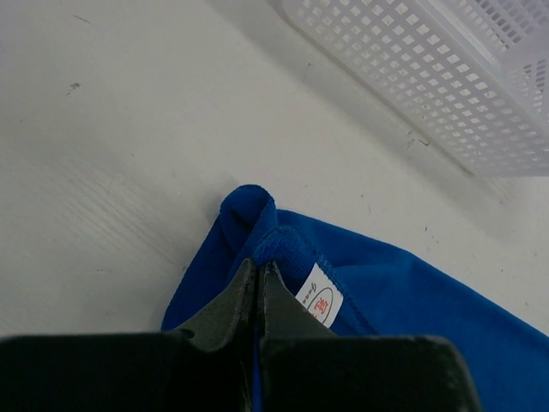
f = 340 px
From the camera, how far is the spot at (21, 195) in mm? Digits only.
178

Looking at this photo, what's the depth of the spot at (459, 236) in mm? Digits only.
330

depth of the spot at (51, 240)
Measure in mm. Digits only.
179

